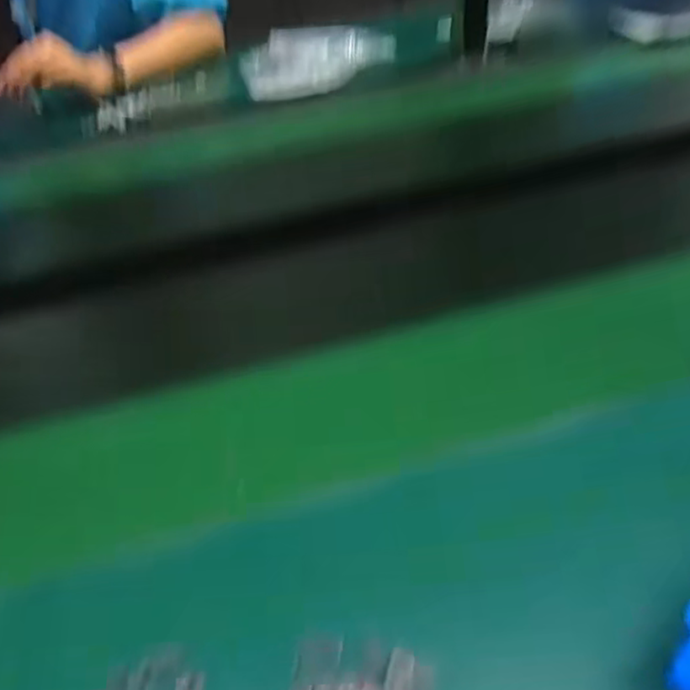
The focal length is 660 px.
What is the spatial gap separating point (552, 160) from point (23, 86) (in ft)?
2.30

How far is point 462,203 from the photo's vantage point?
2.395ft

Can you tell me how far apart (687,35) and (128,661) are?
3.552 feet

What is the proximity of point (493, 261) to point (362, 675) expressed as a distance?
1.646 ft

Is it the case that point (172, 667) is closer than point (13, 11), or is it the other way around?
point (172, 667)

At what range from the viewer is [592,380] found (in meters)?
0.64

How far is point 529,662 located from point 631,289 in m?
0.41

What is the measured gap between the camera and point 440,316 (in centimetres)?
72.3

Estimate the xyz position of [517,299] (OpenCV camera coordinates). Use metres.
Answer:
(0.184, -0.048, 0.700)

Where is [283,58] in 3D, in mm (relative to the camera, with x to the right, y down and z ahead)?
(-89, -413, 947)

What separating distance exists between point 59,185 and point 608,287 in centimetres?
65.5

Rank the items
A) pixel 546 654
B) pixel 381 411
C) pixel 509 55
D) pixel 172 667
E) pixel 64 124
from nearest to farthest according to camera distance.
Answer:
pixel 172 667, pixel 546 654, pixel 381 411, pixel 64 124, pixel 509 55

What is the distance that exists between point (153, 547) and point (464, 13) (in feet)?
2.69

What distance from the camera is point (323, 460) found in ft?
1.57

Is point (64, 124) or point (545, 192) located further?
point (64, 124)

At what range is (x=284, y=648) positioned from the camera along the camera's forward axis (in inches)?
12.76

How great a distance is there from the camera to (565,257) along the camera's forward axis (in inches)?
26.98

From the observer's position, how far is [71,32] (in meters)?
1.10

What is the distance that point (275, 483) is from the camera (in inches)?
17.70

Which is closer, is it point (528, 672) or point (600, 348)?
point (528, 672)

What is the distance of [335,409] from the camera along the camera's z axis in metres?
0.56

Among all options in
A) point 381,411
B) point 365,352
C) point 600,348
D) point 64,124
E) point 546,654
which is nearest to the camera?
point 546,654

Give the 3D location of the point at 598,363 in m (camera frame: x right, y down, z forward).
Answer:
(0.247, 0.018, 0.640)
